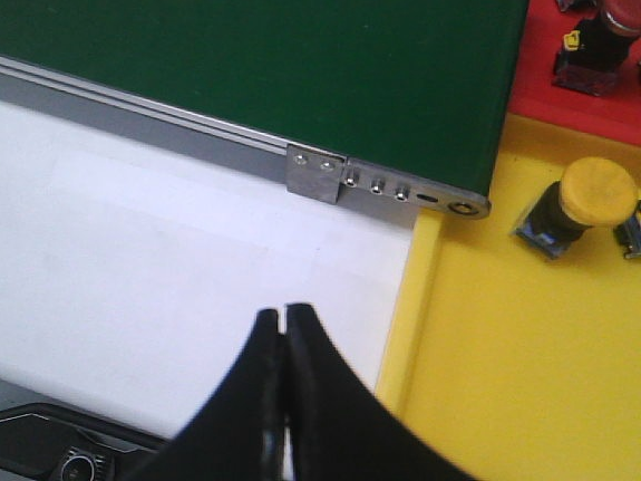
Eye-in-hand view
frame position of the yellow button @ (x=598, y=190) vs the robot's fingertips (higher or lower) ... higher
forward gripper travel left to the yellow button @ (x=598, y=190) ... 7 in
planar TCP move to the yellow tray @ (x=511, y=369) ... 5 in right, 5 in down
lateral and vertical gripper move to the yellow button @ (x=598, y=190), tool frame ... 6 in right, 1 in down
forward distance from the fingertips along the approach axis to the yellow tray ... 7 in
